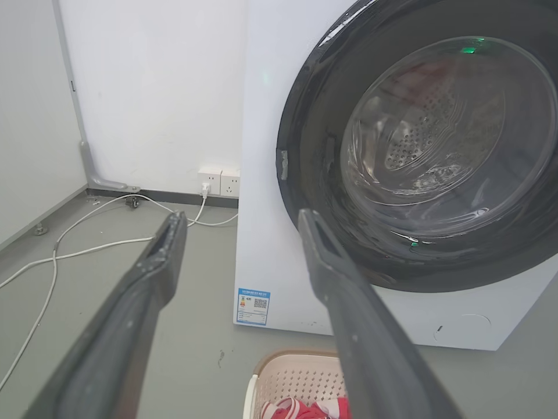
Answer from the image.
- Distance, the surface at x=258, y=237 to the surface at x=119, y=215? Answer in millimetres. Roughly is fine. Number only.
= 833
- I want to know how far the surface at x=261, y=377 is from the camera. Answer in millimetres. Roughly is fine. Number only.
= 467
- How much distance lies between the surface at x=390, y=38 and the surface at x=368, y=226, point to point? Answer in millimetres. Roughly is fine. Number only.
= 281
